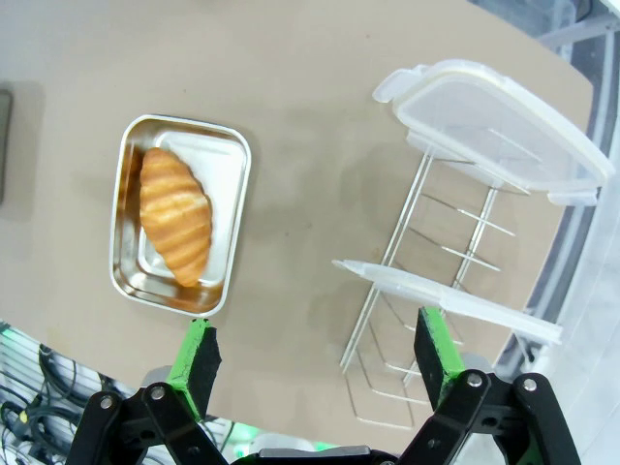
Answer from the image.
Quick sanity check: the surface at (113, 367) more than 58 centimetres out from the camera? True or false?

false

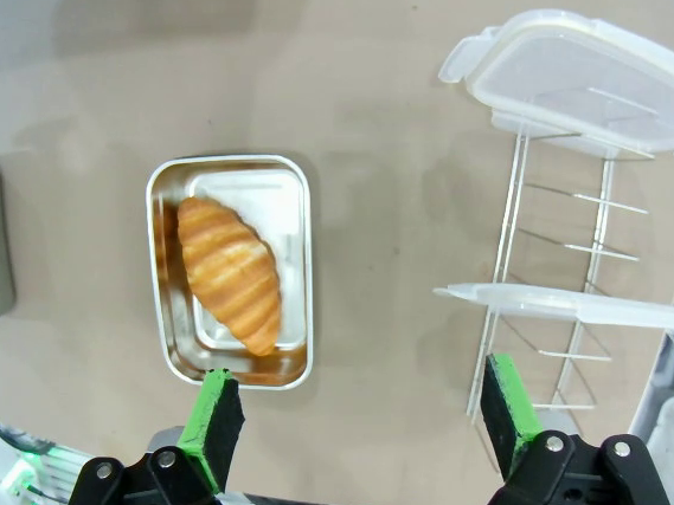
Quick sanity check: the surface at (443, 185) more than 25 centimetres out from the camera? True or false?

true

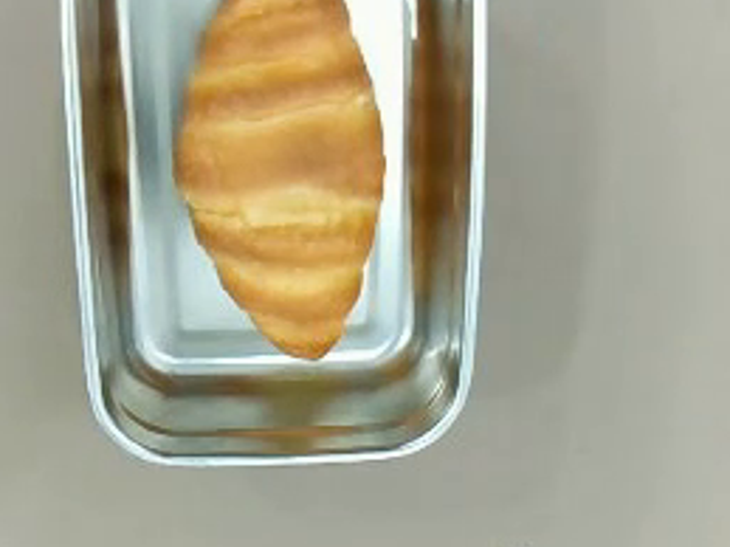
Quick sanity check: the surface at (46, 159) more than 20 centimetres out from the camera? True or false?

true

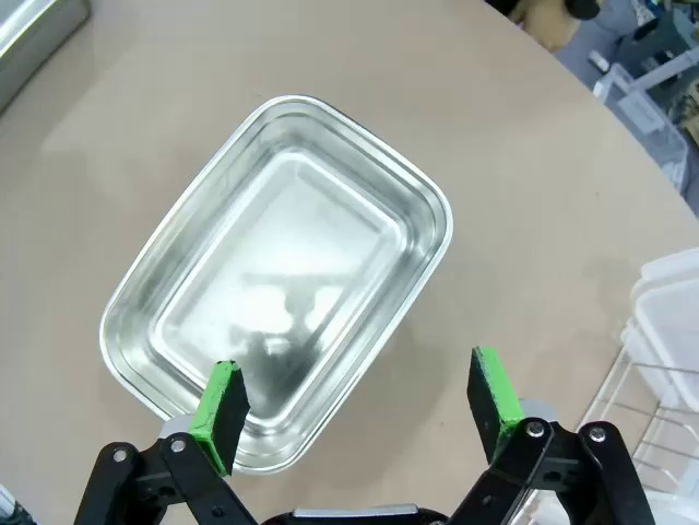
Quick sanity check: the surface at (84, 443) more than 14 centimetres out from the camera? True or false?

true

